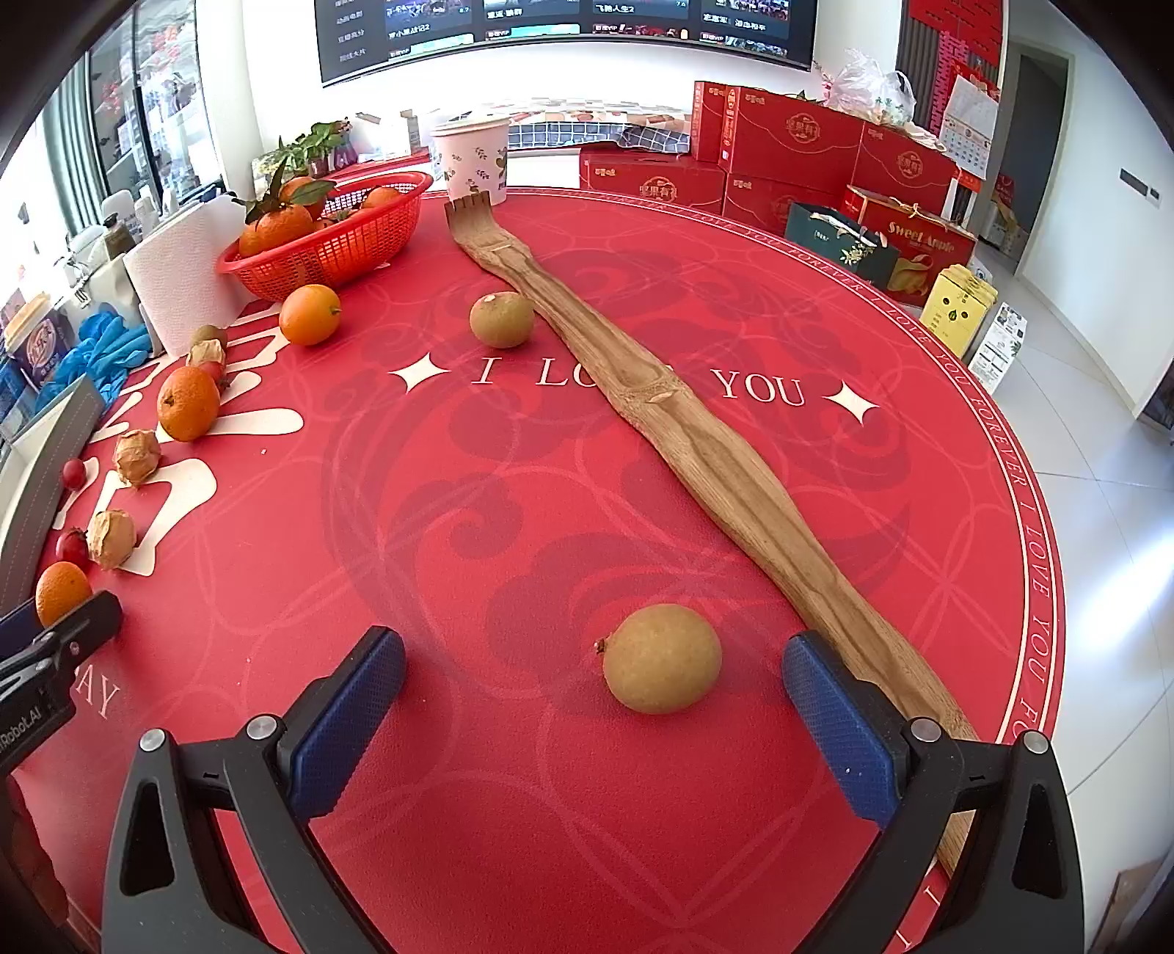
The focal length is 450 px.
From the image, the width of the brown round fruit at (662, 660) is estimated at 26 mm.
For the box at (805, 144) versus the paper cup, closer to the camera is the paper cup.
From where the picture was taken, the brown round fruit at (662, 660) is about 90 mm away.
